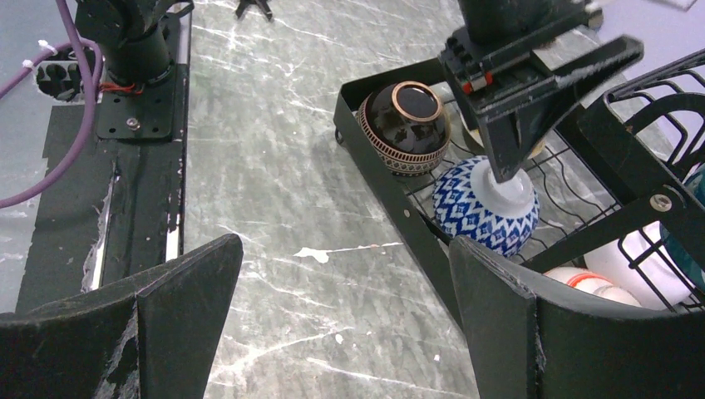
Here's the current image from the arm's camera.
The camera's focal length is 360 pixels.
The Euclidean distance from the gripper fingertips to the brown bowl at (x=402, y=118) is 9.3 in.
The gripper's remaining advance to be level with the blue-patterned bowl at (x=485, y=209) is 5.2 in.
With the gripper as reference, the blue-patterned bowl at (x=485, y=209) sits to the right.
